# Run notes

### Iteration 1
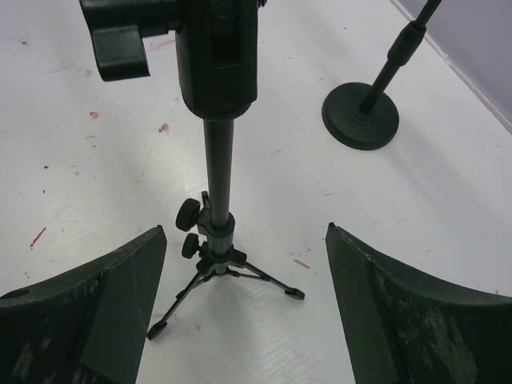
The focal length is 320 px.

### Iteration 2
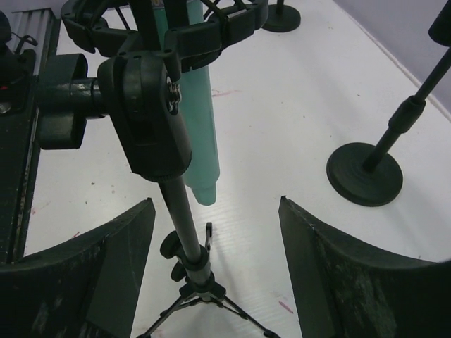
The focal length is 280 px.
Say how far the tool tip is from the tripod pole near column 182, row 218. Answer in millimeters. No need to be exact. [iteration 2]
21
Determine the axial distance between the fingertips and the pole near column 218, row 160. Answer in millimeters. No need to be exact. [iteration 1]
13
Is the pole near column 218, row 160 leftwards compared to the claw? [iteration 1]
Yes
